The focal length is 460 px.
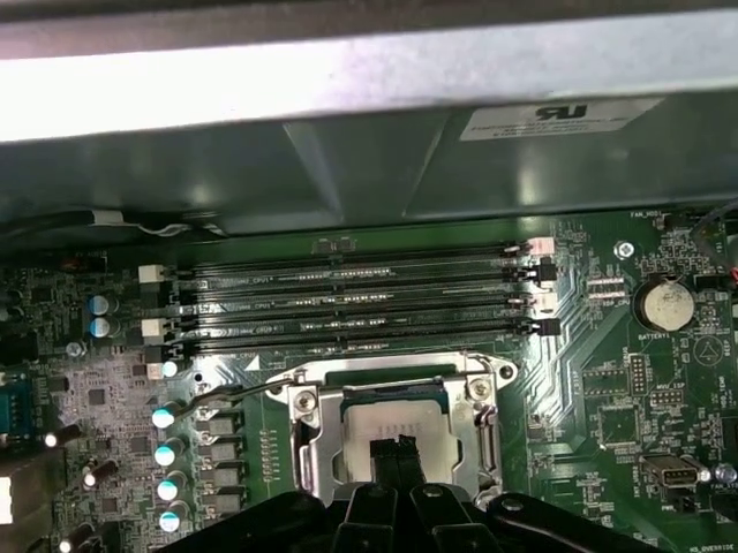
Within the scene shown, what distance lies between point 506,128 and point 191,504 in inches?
7.36

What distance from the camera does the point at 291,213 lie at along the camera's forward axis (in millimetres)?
163

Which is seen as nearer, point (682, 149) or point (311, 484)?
point (682, 149)

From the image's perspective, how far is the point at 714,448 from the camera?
187mm

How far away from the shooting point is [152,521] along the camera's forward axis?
0.19 m

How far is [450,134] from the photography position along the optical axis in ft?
0.27

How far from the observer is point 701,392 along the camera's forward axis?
18.7cm

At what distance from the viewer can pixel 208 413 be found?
18.6cm

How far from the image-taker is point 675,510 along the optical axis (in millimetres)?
187

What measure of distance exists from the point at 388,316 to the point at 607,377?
94 millimetres

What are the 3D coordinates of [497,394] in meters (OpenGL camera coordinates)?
(0.054, -0.046, -0.187)

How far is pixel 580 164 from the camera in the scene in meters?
0.11

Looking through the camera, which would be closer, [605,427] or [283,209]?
[283,209]

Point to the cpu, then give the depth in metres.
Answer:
(360, 425), 0.179 metres

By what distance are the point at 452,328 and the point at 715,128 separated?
0.370 feet

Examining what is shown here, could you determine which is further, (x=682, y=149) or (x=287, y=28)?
(x=682, y=149)

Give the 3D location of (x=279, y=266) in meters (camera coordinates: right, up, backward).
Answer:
(-0.035, 0.006, -0.186)

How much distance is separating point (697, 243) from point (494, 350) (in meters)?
0.10
